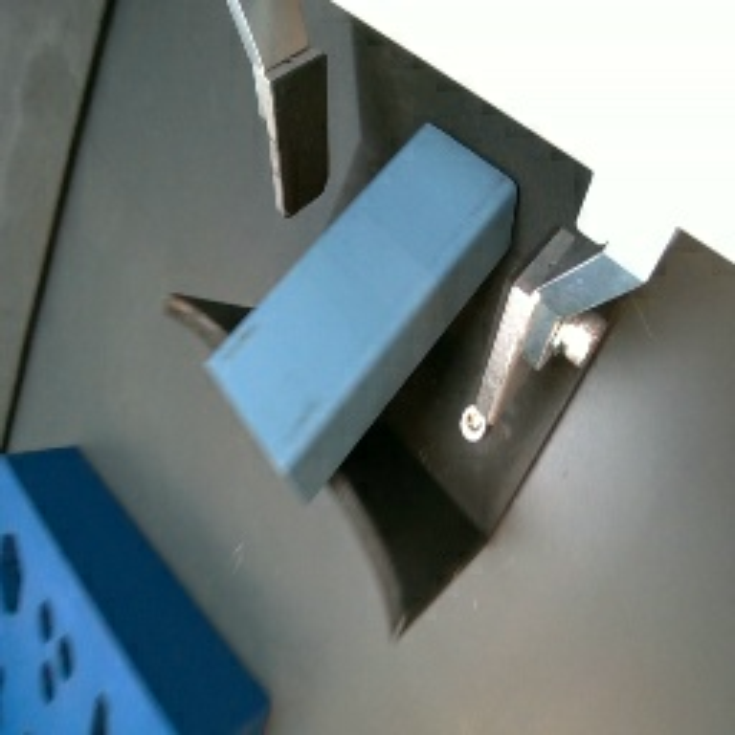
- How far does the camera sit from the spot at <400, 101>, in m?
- about 0.171 meters
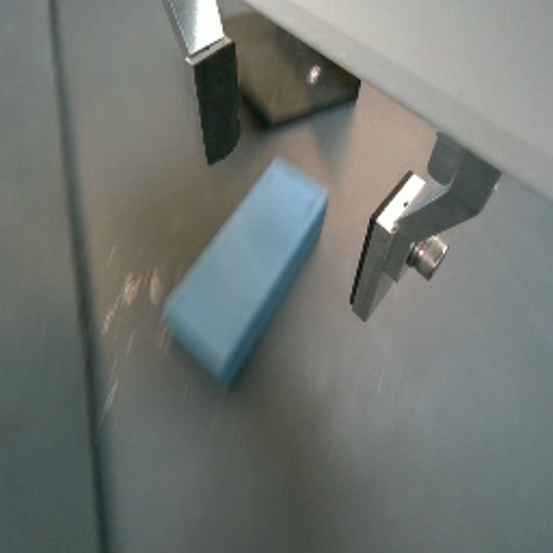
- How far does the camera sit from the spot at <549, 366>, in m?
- about 0.188 meters
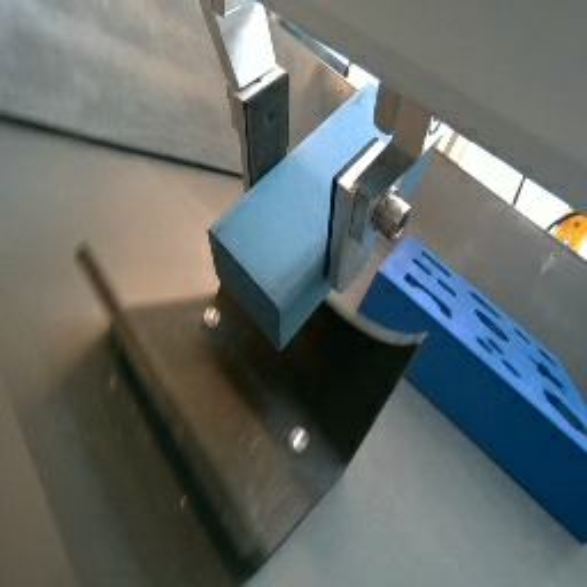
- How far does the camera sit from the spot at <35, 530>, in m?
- about 0.114 meters
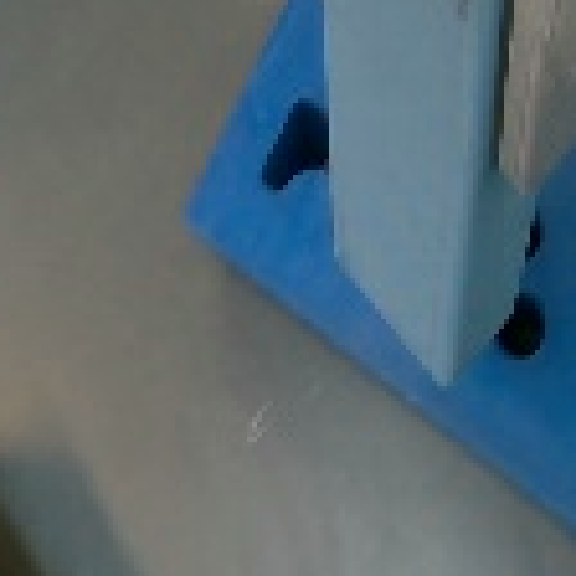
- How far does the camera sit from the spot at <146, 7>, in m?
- about 0.418 meters
